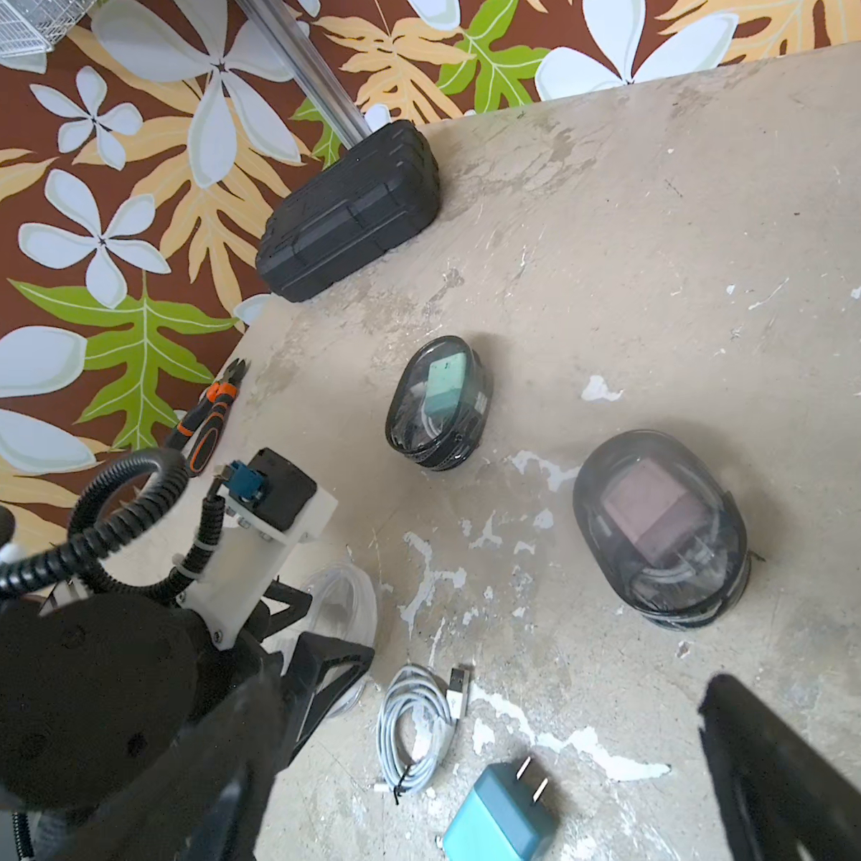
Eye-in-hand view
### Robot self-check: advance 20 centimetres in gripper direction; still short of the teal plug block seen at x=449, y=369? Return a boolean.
True

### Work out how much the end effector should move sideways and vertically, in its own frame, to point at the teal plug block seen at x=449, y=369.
To line the gripper up with the teal plug block seen at x=449, y=369 in its own frame, it should move 3.3 centimetres left and 4.8 centimetres down.

